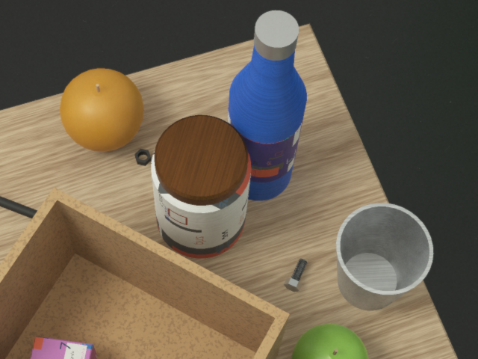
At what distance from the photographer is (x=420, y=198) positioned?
1.78m

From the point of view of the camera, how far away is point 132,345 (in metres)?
0.81

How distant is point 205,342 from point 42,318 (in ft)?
0.45

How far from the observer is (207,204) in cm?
74.0

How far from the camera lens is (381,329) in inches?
32.56

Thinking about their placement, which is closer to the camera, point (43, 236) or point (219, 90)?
point (43, 236)

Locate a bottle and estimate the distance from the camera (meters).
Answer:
(269, 105), 0.727 meters

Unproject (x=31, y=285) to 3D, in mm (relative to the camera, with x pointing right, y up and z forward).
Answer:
(-163, -83, 775)

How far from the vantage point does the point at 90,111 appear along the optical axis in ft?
2.72

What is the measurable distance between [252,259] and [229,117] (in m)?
0.14

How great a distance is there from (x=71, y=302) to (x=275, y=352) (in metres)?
0.18

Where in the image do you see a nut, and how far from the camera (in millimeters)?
(143, 152), 882 millimeters

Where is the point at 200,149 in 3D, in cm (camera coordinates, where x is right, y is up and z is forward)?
(-2.9, 2.3, 74.6)

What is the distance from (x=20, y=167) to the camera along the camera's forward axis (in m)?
0.88

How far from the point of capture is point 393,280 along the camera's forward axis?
84.1 centimetres

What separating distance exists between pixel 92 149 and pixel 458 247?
103.7cm

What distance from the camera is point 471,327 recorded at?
1.68m

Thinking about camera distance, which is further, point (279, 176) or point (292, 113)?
point (279, 176)

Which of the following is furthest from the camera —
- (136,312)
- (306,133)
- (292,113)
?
(306,133)
